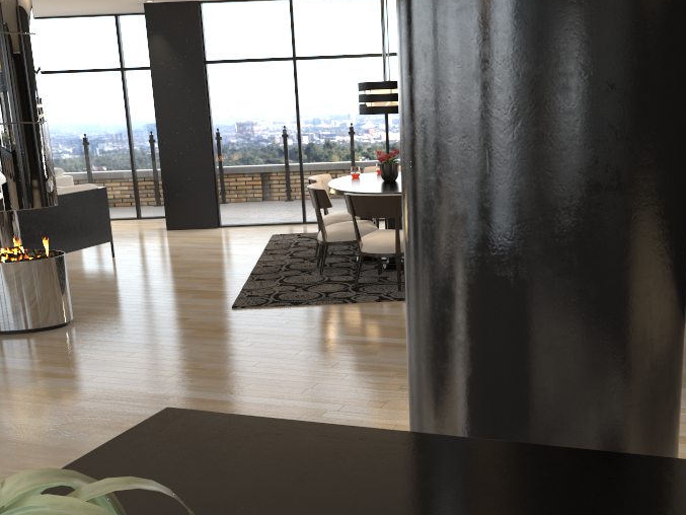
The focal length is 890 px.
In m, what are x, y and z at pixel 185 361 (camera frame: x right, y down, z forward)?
(-0.99, 0.66, 5.67)

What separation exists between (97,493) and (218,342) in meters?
5.33

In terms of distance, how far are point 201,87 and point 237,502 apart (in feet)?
34.3

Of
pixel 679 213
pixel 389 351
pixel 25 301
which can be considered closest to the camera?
pixel 679 213

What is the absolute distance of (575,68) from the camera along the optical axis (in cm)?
219

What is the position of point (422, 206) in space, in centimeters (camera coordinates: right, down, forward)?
(21, -13, 234)

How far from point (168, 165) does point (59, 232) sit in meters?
2.71

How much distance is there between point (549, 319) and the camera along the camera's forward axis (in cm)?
229

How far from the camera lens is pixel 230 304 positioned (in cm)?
720

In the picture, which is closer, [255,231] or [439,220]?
[439,220]

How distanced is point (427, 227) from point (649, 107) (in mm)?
640

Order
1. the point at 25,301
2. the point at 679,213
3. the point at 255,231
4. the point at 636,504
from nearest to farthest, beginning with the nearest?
the point at 636,504, the point at 679,213, the point at 25,301, the point at 255,231

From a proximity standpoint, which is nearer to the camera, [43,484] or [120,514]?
[43,484]

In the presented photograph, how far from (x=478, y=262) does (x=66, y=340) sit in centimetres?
470

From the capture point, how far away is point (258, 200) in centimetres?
1158

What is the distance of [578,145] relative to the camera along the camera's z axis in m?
2.23

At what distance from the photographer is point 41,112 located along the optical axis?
255 inches

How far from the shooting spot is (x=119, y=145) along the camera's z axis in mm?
12688

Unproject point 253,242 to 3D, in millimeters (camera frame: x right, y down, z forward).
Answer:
(-1009, -160, 10261)

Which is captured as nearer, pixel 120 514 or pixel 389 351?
pixel 120 514

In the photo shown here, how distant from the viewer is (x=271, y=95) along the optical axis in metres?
11.3

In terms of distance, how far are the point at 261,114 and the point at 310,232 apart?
5.76ft

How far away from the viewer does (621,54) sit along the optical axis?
87.5 inches
